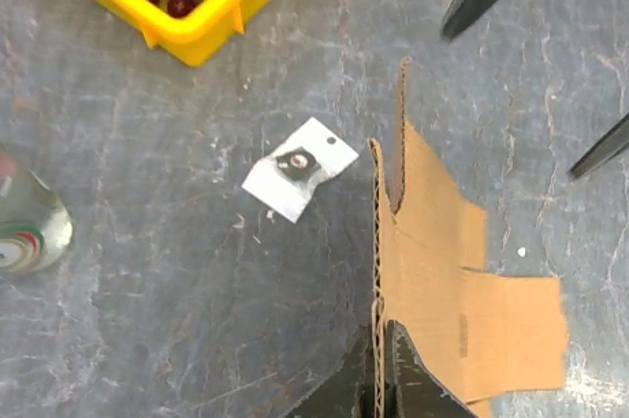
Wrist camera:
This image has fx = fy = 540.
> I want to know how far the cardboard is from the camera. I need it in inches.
15.9 inches
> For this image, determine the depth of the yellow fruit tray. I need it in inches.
15.4 inches
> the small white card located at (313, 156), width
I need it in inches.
1.8 inches
